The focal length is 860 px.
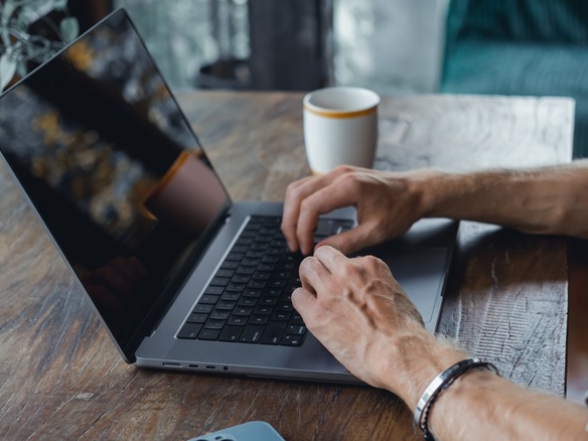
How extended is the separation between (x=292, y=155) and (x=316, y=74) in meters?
1.31

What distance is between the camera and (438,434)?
0.74 m

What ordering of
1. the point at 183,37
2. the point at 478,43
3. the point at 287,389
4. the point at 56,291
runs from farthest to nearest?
the point at 183,37, the point at 478,43, the point at 56,291, the point at 287,389

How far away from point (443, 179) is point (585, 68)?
4.24ft

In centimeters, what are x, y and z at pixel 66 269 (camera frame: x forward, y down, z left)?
(105, 6, 28)

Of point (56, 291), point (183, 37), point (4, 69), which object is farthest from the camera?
point (183, 37)

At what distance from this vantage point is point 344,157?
1247mm

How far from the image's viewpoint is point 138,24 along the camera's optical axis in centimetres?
294

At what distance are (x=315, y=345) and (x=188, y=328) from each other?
14 centimetres

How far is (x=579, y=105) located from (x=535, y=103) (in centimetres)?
63

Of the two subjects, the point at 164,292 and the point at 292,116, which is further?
the point at 292,116

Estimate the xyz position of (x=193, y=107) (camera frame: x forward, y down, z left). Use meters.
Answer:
(1.59, -0.21, 0.18)

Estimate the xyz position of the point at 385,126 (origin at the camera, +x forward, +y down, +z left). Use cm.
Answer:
(145, -16, -15)

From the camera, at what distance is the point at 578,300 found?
189 centimetres

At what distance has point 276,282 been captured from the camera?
98 centimetres

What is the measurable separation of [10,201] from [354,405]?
680 mm

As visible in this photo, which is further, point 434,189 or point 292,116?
point 292,116

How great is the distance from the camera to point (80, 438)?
0.77 m

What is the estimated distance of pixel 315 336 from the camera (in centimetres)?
86

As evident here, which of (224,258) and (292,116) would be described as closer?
(224,258)

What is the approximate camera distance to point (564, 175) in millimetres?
1153

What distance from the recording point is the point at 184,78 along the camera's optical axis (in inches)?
119

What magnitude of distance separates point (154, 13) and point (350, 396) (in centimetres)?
233
